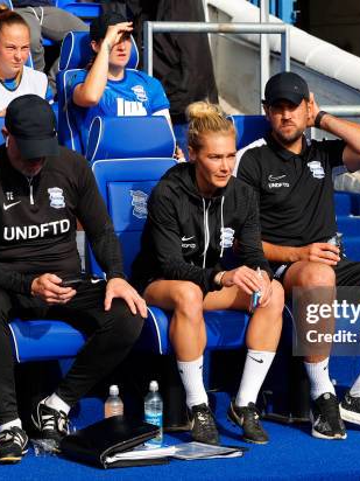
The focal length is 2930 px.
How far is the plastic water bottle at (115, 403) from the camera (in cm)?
1021.1
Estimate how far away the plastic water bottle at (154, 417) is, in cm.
1015.6
